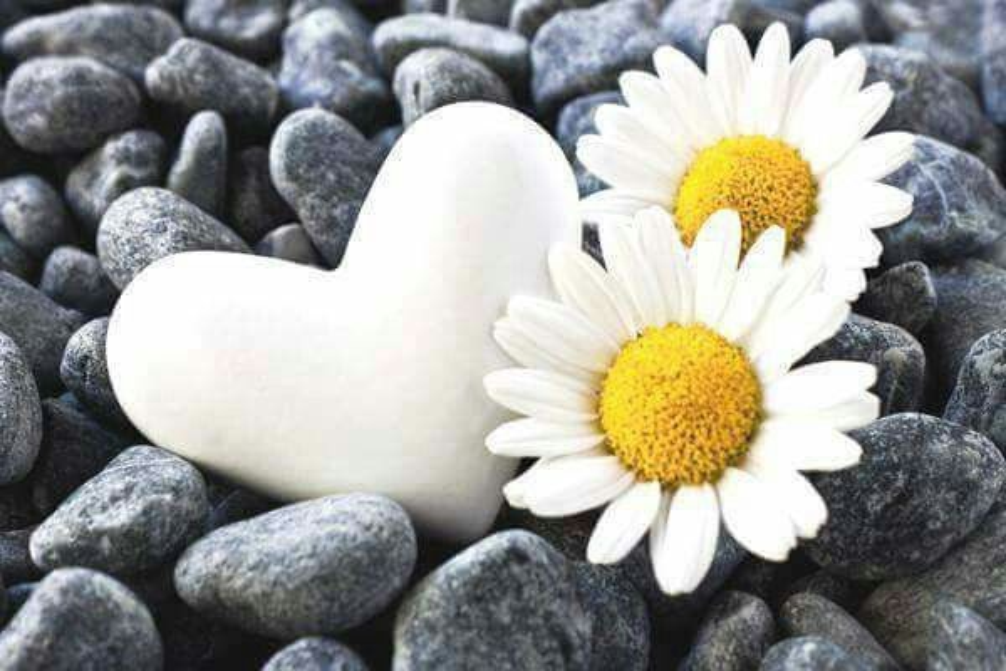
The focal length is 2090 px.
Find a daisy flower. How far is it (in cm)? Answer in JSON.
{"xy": [679, 396], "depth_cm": 24.8}
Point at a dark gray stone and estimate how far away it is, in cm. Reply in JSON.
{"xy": [305, 562], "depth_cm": 24.1}
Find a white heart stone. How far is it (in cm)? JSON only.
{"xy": [359, 331], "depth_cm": 26.3}
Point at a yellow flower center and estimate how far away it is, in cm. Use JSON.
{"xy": [679, 405], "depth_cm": 24.8}
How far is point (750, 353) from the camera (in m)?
0.25
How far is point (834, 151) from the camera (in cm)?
28.2
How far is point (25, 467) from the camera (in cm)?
27.3
